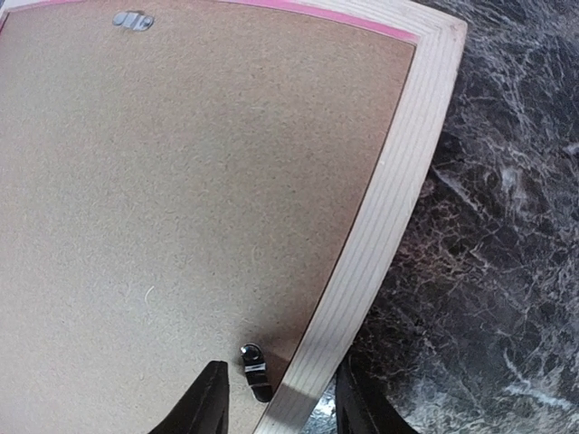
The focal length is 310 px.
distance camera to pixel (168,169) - 10.9 cm
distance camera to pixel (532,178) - 8.9 cm
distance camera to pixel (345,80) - 9.6 cm
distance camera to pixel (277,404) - 9.8 cm
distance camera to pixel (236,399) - 10.4 cm
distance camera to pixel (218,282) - 10.5 cm
